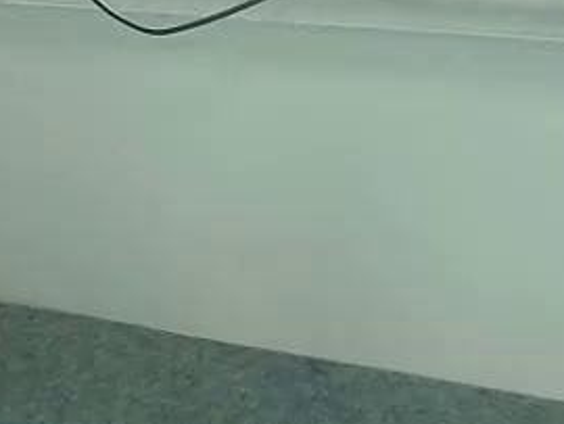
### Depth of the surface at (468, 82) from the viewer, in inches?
~17.4 inches

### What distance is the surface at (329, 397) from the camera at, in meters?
~0.571 meters

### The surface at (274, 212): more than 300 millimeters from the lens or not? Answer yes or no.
yes

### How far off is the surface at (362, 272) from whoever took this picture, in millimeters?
~545 millimeters

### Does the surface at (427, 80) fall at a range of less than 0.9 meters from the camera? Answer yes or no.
yes

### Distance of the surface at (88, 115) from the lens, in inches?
~22.0 inches

